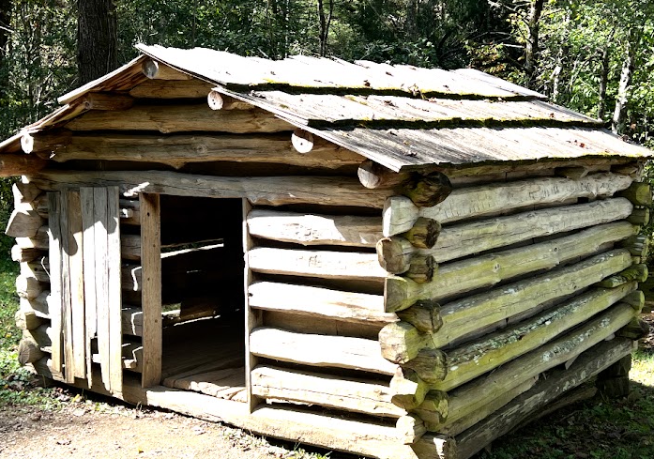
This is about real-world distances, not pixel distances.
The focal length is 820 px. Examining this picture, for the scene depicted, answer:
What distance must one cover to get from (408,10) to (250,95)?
14767mm

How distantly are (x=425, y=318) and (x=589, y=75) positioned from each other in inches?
348

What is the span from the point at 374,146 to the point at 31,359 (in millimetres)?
4946

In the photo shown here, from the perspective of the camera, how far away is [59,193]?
26.7ft

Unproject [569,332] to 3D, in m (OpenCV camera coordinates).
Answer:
(2.53, 1.08, 8.59)

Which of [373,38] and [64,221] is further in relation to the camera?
[373,38]

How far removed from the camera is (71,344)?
820 cm

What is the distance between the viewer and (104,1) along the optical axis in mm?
12070

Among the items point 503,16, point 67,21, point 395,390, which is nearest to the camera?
point 395,390

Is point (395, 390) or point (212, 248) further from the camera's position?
point (212, 248)

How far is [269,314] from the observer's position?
6959mm

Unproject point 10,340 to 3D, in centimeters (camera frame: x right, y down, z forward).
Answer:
(-402, 141, 1031)

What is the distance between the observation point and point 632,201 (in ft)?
32.0

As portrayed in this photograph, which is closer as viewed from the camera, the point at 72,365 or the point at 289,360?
the point at 289,360

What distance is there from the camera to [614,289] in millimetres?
9412

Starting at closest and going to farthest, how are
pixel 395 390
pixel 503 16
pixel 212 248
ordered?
pixel 395 390
pixel 212 248
pixel 503 16

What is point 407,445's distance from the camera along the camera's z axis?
620 cm

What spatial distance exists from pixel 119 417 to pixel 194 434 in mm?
977

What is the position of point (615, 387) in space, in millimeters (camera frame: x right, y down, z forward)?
(3393, 1852, 9637)

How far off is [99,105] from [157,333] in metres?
2.22

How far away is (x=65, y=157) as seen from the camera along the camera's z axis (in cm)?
807

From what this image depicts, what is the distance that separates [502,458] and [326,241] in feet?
9.07

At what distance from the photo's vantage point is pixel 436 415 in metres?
6.10
